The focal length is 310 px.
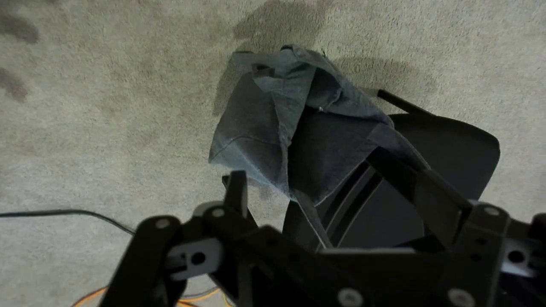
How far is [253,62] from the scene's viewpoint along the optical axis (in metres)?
0.58

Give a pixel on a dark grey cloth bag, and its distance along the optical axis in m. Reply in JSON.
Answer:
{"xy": [255, 115], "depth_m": 0.523}

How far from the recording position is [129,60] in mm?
837

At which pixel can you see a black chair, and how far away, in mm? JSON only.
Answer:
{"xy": [452, 147], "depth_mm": 635}

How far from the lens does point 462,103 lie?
1.19 m

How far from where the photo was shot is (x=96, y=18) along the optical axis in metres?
0.78

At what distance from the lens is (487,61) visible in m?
1.14

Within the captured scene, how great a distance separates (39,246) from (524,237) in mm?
1229

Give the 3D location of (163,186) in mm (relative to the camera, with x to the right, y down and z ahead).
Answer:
(-358, 103, 1005)

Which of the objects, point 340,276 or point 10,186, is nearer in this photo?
point 340,276

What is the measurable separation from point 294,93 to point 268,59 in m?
0.08

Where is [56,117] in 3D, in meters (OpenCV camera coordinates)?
(-0.589, -0.100, 0.846)

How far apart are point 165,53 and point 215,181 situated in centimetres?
42.9

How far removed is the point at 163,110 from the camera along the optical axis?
0.91 m

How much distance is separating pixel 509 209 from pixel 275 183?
66.08 inches

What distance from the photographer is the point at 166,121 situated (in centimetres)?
92.2

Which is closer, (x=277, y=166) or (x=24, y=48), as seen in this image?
(x=277, y=166)

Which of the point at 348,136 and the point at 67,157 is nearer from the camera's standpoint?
the point at 348,136

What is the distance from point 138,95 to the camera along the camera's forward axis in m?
0.88
